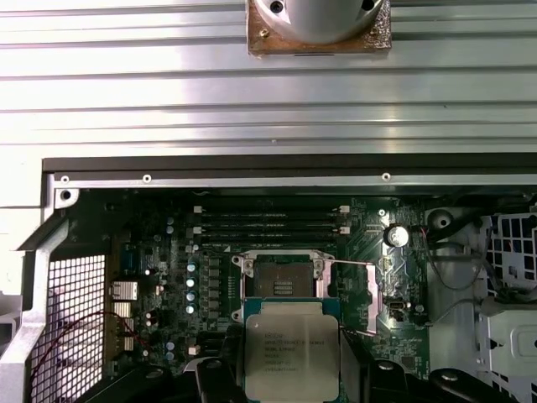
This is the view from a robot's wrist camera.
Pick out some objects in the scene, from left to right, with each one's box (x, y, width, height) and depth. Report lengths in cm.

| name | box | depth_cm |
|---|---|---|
| green motherboard | [121, 192, 309, 187] | 33.9 |
| black RAM slot | [199, 211, 142, 10] | 33.5 |
| black RAM slot | [200, 221, 139, 10] | 33.6 |
| black RAM slot | [200, 228, 139, 10] | 33.6 |
| black RAM slot | [201, 233, 138, 10] | 33.5 |
| black RAM slot | [201, 239, 133, 16] | 33.6 |
| metal CPU socket | [254, 262, 61, 35] | 33.0 |
| silver coin cell battery | [383, 225, 26, 23] | 32.8 |

